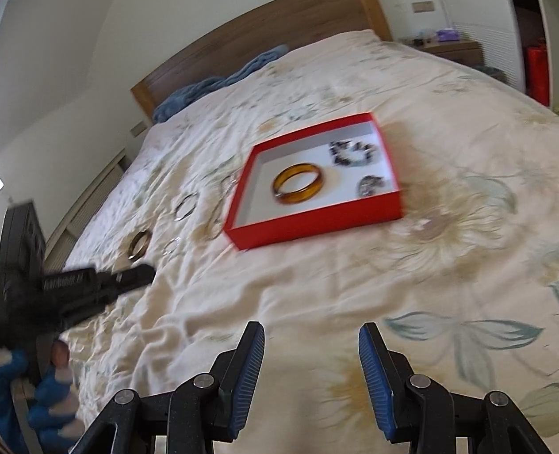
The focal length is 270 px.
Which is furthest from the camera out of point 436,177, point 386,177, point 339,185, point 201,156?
point 201,156

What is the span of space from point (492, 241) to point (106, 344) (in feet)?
1.770

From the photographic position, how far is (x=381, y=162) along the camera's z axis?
339 millimetres

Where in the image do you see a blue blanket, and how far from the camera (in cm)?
(217,84), 152.4 cm

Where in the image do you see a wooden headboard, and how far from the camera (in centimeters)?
(261,37), 150.5 centimeters

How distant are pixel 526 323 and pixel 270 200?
1.109 feet

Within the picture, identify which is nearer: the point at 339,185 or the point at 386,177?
the point at 386,177

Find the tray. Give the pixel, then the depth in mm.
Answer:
[314, 227], 292 mm

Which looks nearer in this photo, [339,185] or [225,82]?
[339,185]

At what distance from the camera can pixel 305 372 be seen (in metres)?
0.171

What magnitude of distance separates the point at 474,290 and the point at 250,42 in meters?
1.924

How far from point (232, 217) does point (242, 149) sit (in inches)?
11.58

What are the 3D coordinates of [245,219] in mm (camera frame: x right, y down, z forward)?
(-47, -10, 375)

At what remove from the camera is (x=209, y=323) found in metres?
0.279

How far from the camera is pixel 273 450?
0.453ft

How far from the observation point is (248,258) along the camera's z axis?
32.4 cm

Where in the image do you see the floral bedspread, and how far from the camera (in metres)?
(459,268), 0.185 metres

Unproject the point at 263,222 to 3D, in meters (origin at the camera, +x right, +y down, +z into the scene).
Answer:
(-0.017, -0.005, 0.298)

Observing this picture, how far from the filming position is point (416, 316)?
18.0cm

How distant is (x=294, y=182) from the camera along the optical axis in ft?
1.278

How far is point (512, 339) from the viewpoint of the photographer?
0.125 metres
